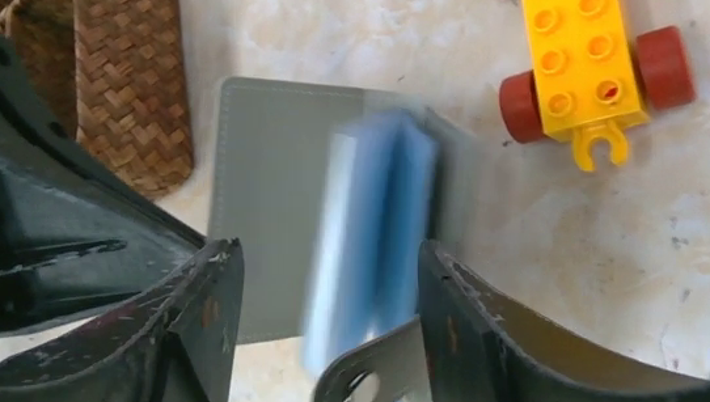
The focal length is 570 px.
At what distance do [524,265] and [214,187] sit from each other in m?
0.125

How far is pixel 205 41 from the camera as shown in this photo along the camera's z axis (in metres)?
0.372

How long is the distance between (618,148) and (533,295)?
0.067m

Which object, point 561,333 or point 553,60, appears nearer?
point 561,333

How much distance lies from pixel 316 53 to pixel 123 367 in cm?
26.1

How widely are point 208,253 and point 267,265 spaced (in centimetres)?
8.0

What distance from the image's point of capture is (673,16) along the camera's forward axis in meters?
0.203

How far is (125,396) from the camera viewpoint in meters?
0.065

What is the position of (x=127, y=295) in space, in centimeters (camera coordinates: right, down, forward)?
(-8.3, 3.5, 20.7)

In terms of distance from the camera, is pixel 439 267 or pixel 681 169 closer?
pixel 439 267

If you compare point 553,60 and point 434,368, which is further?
point 553,60

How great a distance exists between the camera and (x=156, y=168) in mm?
344

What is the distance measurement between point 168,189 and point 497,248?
0.737ft

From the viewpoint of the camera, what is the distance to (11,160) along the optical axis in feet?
0.583

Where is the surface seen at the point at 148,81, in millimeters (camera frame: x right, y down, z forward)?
(-131, -75, 351)

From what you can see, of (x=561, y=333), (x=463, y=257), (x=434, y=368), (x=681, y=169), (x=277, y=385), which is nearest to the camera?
(x=561, y=333)

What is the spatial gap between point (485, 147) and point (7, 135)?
18.2cm

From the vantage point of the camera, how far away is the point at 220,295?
0.116 metres

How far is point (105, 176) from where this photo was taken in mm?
205

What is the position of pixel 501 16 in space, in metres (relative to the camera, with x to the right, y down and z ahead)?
(0.064, -0.081, 0.245)

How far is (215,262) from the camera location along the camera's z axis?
0.120m

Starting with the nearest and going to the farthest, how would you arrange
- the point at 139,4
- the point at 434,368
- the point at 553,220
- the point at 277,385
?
the point at 434,368 → the point at 553,220 → the point at 277,385 → the point at 139,4

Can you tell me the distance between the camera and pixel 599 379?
6.6cm
